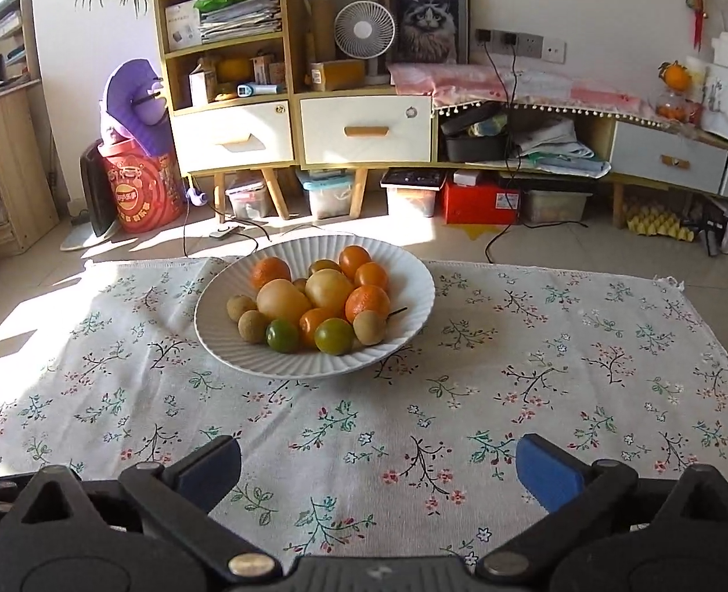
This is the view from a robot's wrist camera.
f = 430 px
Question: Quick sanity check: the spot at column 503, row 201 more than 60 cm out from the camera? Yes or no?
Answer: yes

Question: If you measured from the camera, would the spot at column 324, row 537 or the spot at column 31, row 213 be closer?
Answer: Depth-wise, of the spot at column 324, row 537 and the spot at column 31, row 213, the nearer is the spot at column 324, row 537.

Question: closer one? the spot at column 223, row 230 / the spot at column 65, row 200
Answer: Between the spot at column 223, row 230 and the spot at column 65, row 200, the one more in the foreground is the spot at column 223, row 230.

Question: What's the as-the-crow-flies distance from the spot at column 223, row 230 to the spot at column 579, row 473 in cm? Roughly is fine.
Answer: The actual distance between the spot at column 223, row 230 and the spot at column 579, row 473 is close to 132 cm.

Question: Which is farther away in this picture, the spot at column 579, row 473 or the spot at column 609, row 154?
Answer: Checking the spot at column 579, row 473 against the spot at column 609, row 154, the farther from the camera turns out to be the spot at column 609, row 154.

